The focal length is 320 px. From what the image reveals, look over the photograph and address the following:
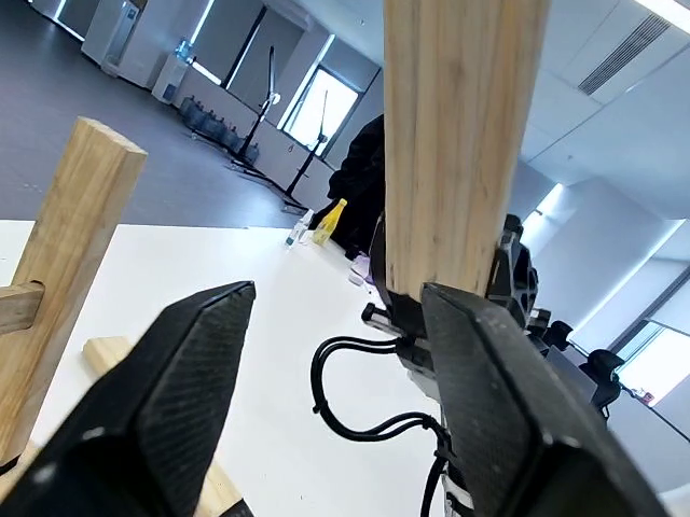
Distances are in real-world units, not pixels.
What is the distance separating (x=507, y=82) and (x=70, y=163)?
0.597 ft

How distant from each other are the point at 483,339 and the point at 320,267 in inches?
37.87

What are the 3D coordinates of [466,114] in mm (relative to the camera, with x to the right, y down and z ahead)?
(39, -52, 106)

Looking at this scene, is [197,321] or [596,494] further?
[197,321]

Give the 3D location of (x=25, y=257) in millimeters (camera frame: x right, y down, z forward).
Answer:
(-155, -8, 157)

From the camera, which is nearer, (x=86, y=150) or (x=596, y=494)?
(x=596, y=494)

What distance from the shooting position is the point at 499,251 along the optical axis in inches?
5.57

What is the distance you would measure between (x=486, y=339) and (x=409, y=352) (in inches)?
4.35

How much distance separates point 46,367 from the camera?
0.178 metres

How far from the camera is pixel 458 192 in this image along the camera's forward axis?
12.1cm

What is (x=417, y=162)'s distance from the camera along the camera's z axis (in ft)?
0.386

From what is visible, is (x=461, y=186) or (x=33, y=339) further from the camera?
(x=33, y=339)

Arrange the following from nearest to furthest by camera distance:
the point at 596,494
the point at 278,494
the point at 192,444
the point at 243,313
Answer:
the point at 596,494 < the point at 192,444 < the point at 243,313 < the point at 278,494

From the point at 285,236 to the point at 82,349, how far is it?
0.756m

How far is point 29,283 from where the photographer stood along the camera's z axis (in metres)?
0.158

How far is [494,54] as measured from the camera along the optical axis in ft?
0.324

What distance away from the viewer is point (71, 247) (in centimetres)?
15.7

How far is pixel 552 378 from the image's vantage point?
0.056 m

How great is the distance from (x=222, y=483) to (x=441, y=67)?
355 mm

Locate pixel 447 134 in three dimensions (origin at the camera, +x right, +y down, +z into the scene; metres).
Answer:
(0.035, -0.048, 0.110)

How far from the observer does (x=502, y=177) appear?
0.380 feet

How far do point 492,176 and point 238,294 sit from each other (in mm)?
94

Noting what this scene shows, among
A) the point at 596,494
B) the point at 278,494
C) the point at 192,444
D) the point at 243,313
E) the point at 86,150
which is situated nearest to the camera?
the point at 596,494
